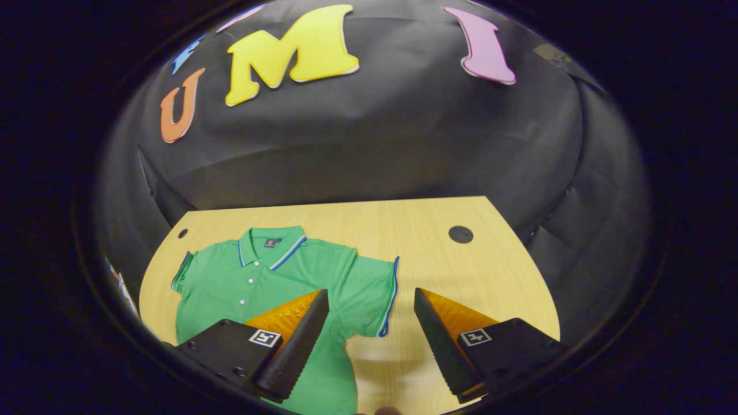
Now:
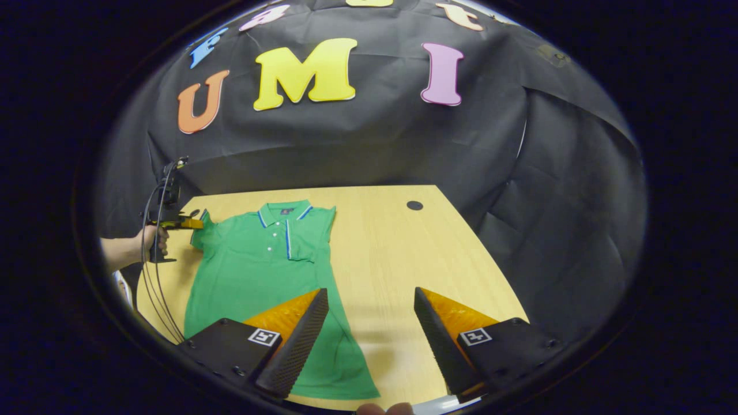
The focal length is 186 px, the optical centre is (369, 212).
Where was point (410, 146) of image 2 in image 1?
[453, 140]
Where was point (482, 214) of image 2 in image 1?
[534, 228]
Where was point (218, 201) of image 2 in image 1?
[207, 219]
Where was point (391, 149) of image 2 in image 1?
[424, 145]
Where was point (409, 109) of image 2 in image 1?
[447, 85]
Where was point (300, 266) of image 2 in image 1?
hidden
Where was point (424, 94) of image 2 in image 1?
[466, 63]
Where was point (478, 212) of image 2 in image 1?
[531, 227]
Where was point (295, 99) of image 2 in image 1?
[273, 83]
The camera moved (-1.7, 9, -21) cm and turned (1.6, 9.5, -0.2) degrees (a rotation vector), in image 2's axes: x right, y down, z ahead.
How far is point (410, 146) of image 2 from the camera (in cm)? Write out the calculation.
Match in image 1: (453, 140)
Lens distortion: too large to triangulate
Estimated depth ≈ 60.2 cm
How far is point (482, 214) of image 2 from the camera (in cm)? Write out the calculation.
Match in image 1: (534, 228)
Lens distortion: too large to triangulate
Estimated depth ≈ 82.0 cm
